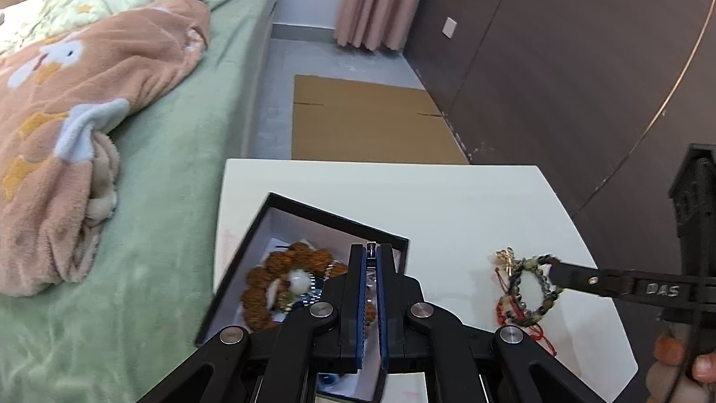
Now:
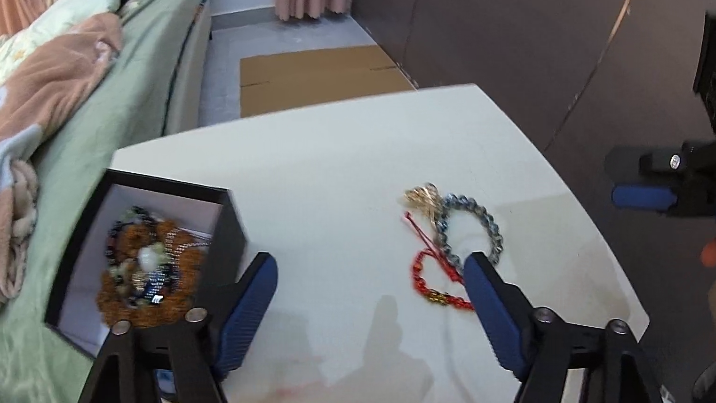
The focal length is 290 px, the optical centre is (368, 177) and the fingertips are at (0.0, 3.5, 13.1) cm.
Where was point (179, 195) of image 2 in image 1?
[336, 228]
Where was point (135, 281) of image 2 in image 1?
[279, 300]
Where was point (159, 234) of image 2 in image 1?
[314, 262]
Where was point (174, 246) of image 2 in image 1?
[330, 275]
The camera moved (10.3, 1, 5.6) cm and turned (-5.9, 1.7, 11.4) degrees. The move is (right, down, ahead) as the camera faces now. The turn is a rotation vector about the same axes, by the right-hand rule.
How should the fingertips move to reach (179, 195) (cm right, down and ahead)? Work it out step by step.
In image 1: (336, 228)
Lens distortion: too large to triangulate
Depth ≈ 14.8 cm
Right of the camera ≈ -11.4 cm
Down from the camera ≈ 1.0 cm
From the fingertips = (right, down, depth) − fingertips = (-11.4, 1.0, 14.8) − (0.0, 3.5, 13.1) = (-11.4, -2.5, 1.7) cm
Would the fingertips close on that exact spot? no
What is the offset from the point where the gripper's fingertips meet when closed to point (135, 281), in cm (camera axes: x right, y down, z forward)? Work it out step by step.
In image 1: (279, 300)
Lens distortion: too large to triangulate
Depth ≈ 13.3 cm
Right of the camera ≈ -15.1 cm
Down from the camera ≈ 6.7 cm
From the fingertips = (right, down, depth) − fingertips = (-15.1, 6.7, 13.3) − (0.0, 3.5, 13.1) = (-15.1, 3.2, 0.2) cm
Would the fingertips close on that exact spot? no
